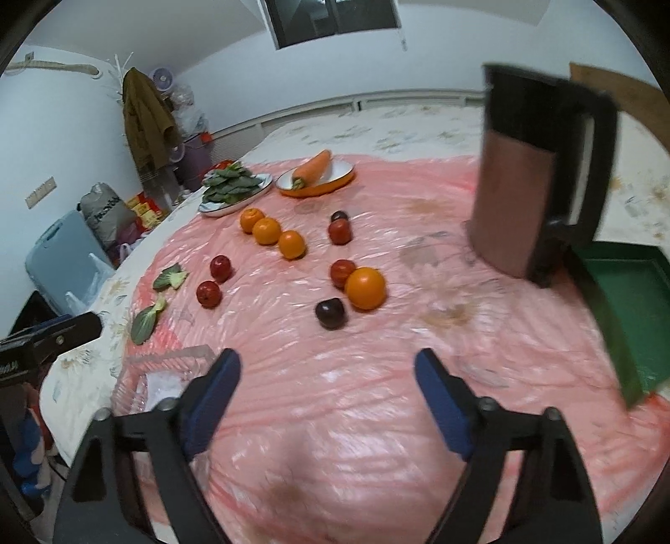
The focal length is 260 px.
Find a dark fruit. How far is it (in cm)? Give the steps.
Position in the image: (331, 314)
Edges: (327, 300), (334, 329)
Size in the image = √((334 − 327)² + (329 − 300)²) = 30 px
Physical size ≈ 2.7 cm
Distance from the camera = focal length × physical size ÷ size in the image = 260 × 2.7 ÷ 30 = 23.4 cm
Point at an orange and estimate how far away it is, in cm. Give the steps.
Position in the image: (366, 284)
Edges: (365, 267), (365, 310)
Size in the image = 310 − 267 = 43 px
Physical size ≈ 4.1 cm
Distance from the camera = focal length × physical size ÷ size in the image = 260 × 4.1 ÷ 43 = 24.8 cm
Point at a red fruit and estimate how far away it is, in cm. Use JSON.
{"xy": [220, 267], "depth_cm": 32.5}
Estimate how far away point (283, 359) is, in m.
0.219
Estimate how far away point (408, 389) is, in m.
0.172
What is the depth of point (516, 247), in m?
0.231
